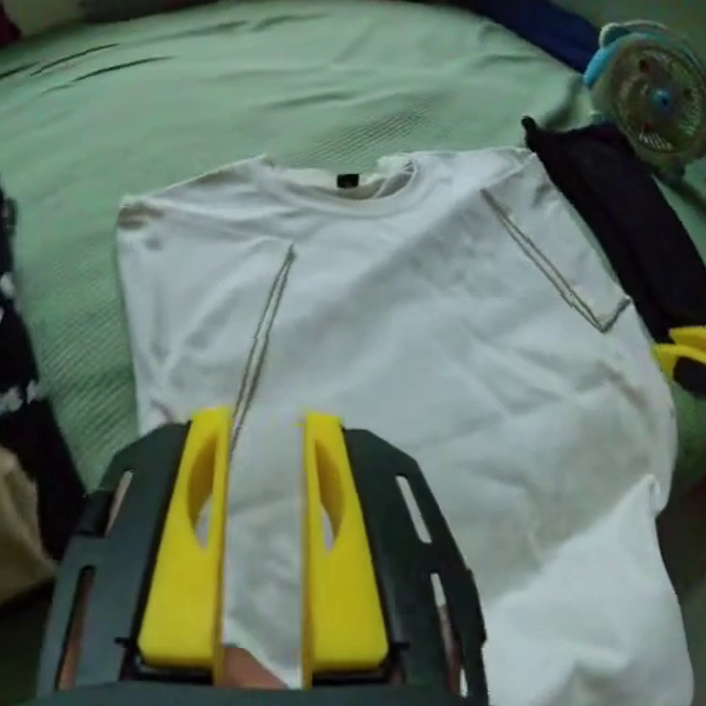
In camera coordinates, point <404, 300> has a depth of 15.5 in.
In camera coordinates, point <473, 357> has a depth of 15.1 in.
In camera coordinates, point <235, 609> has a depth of 9.6 in.
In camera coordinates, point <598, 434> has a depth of 14.7 in.
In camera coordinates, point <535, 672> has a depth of 9.6 in.
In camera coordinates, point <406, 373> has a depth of 14.1 in.
